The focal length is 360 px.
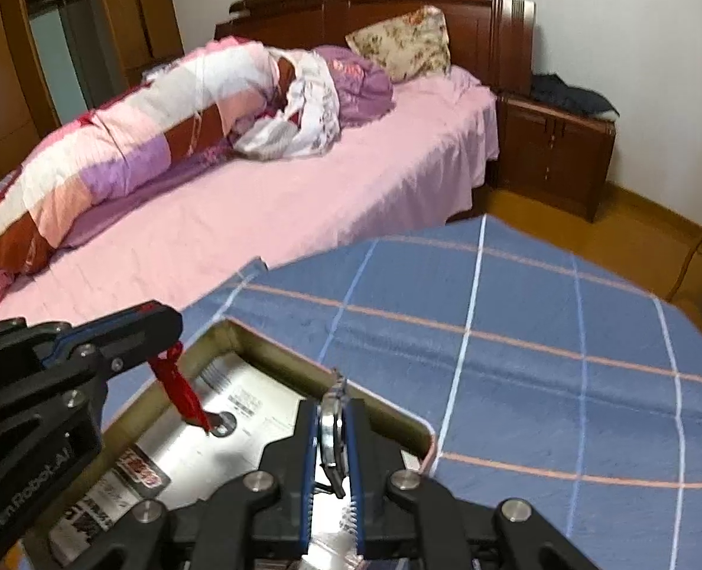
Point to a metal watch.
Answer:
(331, 435)

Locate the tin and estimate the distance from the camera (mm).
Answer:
(278, 352), 204 mm

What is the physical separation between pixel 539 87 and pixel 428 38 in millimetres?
545

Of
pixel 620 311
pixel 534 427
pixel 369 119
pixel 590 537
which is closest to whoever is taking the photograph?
pixel 590 537

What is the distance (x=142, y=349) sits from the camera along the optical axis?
11.6 centimetres

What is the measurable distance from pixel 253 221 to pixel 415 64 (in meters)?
1.139

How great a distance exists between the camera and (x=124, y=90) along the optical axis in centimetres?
208.5

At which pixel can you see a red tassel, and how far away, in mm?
(177, 384), 144 mm

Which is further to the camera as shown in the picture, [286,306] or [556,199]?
[556,199]

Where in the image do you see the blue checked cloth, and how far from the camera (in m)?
(574, 387), 0.205 m

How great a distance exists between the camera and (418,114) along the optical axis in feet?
3.702

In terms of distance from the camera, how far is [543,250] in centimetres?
30.1

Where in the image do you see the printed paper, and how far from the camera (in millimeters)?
[243, 405], 216 millimeters

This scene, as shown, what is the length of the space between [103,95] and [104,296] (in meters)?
2.875

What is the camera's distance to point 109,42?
181.0 centimetres

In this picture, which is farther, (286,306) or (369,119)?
(369,119)

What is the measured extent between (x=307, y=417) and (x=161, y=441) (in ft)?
0.483

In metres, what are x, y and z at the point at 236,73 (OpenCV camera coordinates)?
(-0.285, -0.562, 0.800)

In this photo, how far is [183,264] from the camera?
0.584 m

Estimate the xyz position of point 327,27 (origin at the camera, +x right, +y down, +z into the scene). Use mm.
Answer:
(-97, -1418, 1616)

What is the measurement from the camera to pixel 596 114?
118.8cm

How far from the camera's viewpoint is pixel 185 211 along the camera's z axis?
0.726m
